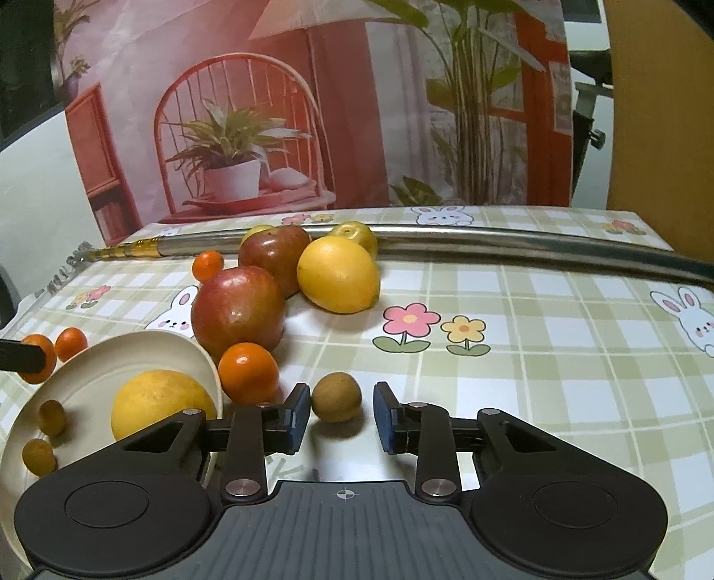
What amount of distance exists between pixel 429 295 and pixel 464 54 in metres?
0.507

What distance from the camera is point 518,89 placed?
17.72 inches

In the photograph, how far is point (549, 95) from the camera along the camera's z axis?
1.438ft

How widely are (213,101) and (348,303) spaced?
61.2cm

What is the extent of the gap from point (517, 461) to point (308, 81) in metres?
0.667

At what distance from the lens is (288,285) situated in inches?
10.35

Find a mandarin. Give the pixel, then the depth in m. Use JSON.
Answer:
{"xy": [247, 373], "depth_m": 0.179}

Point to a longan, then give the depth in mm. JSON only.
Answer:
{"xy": [336, 397], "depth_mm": 141}

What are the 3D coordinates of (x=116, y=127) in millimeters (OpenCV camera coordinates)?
(-571, -465, 601)

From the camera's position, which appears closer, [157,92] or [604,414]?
[604,414]

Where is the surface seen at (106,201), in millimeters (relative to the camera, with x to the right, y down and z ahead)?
(-668, -311, 733)

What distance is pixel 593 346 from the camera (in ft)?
0.587

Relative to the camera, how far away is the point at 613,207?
0.393 metres

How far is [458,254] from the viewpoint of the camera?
302mm

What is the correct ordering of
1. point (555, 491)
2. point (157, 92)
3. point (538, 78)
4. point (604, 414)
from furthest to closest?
point (157, 92)
point (538, 78)
point (604, 414)
point (555, 491)

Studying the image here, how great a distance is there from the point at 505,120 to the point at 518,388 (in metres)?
0.553

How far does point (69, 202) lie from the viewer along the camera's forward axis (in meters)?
0.966

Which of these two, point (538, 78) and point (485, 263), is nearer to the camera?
point (485, 263)

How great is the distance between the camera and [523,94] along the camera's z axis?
0.454 metres
